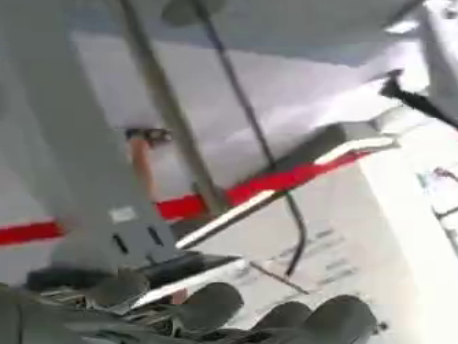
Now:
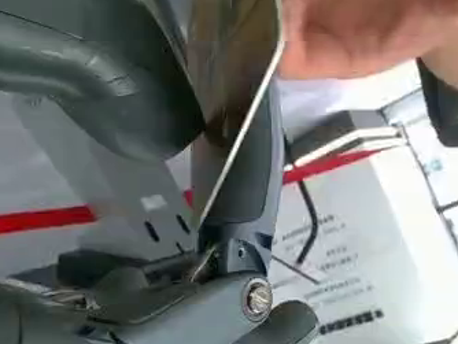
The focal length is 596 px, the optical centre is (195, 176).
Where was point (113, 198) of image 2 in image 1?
[79, 211]
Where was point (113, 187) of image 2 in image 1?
[79, 199]
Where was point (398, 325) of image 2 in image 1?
[403, 337]
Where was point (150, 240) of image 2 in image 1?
[119, 253]
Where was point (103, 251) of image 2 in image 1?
[72, 268]
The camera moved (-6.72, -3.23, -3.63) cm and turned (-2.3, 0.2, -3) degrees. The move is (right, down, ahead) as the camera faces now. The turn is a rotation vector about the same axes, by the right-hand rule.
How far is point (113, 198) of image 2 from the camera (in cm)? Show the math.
Match in image 1: (79, 211)
Lens distortion: small
Without the rotation = (79, 211) rotated by (2.3, -0.2, 3) degrees = (76, 181)
Shift in x = 76 - 113 = -37 px
Pixels from centre = 76 - 195 = -119 px
Depth = (focal length × move right - pixels from centre × move ahead) / shift = (596 × (-6.72) - (-119) × (-3.63)) / (-37) = (-4005.12 - 431.97) / (-37) = -4437.09 / (-37) = 119.9 cm
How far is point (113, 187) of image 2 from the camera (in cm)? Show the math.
Match in image 1: (79, 199)
Lens distortion: small
Without the rotation = (79, 199) rotated by (2.3, -0.2, 3) degrees = (76, 169)
Shift in x = 76 - 113 = -37 px
Pixels from centre = 76 - 195 = -119 px
Depth = (focal length × move right - pixels from centre × move ahead) / shift = (596 × (-6.72) - (-119) × (-3.63)) / (-37) = (-4005.12 - 431.97) / (-37) = -4437.09 / (-37) = 119.9 cm
